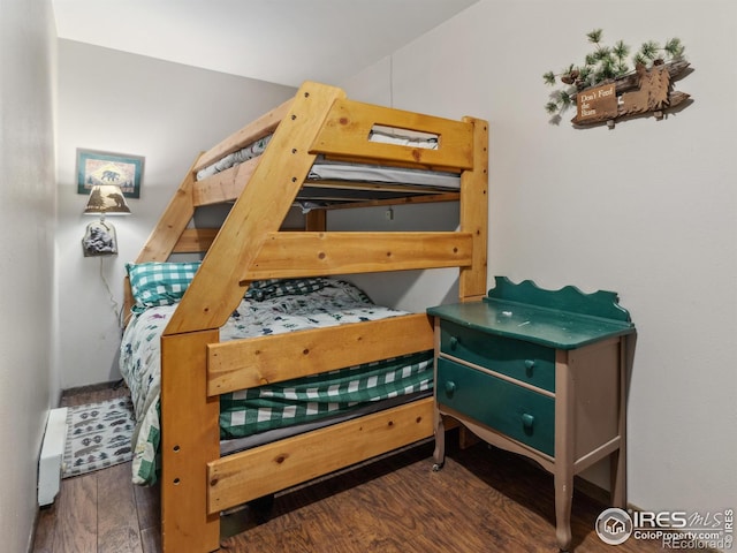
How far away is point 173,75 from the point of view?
316cm

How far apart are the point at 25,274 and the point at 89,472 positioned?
1096 mm

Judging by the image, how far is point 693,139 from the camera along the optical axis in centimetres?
146

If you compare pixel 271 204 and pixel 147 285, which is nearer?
pixel 271 204

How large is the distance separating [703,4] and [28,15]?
2.26 metres

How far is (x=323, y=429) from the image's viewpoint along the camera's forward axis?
5.54ft

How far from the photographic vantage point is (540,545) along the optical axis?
1.50 metres

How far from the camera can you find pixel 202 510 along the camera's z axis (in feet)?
4.80

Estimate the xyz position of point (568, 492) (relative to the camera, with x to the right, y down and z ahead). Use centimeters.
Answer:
(67, 73, 144)

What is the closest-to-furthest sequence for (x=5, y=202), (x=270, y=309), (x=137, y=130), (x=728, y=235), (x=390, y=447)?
(x=5, y=202), (x=728, y=235), (x=390, y=447), (x=270, y=309), (x=137, y=130)

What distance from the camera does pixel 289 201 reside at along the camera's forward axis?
155cm

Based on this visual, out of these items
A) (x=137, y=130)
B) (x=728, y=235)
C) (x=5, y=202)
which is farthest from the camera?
(x=137, y=130)

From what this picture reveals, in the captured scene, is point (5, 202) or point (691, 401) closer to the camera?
point (5, 202)

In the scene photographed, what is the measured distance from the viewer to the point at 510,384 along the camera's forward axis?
159cm

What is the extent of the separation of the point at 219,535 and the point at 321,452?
17.5 inches

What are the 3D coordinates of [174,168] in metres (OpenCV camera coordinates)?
(-1.46, -0.81, 3.22)

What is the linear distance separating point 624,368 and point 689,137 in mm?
872

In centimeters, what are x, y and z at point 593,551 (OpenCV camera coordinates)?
(78, 95, 149)

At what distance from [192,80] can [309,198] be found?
5.18 ft

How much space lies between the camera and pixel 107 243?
2939 mm

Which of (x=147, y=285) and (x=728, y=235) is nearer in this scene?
(x=728, y=235)

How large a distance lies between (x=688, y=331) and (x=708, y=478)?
504 millimetres

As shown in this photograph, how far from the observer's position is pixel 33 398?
1.64 meters
